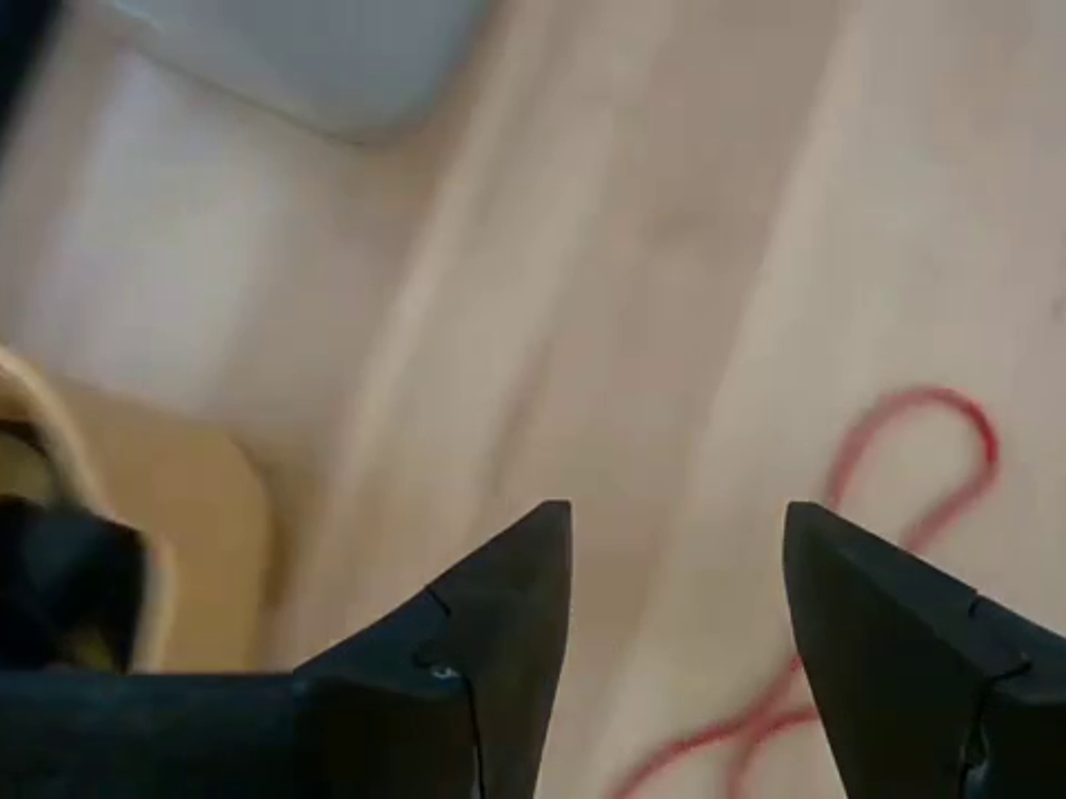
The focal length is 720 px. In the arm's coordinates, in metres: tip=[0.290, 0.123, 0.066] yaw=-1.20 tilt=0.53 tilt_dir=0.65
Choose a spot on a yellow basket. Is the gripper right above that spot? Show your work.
Yellow basket: pixel (161, 476)
Going straight down, the gripper lands at: (707, 527)
Gap right in the picture: about -0.114 m
Gap up in the picture: about 0.011 m
Picture right, in the arm's axes = (cos(yaw), sin(yaw)) = (cos(-1.20), sin(-1.20)) = (0.362, -0.932)
Picture up, in the arm's axes = (-sin(yaw), cos(yaw)) = (0.932, 0.362)
Move = gap right * picture right + gap up * picture up = -0.114 * (0.362, -0.932) + 0.011 * (0.932, 0.362) = (-0.031, 0.110) m
Target = tip + move = (0.290, 0.123) + (-0.031, 0.110) = (0.259, 0.233) m
Length of the move = sqrt((-0.031)^2 + 0.110^2) = 0.114 m
Lined up (within 0.02 m)? 0.114 >= 0.02, so no
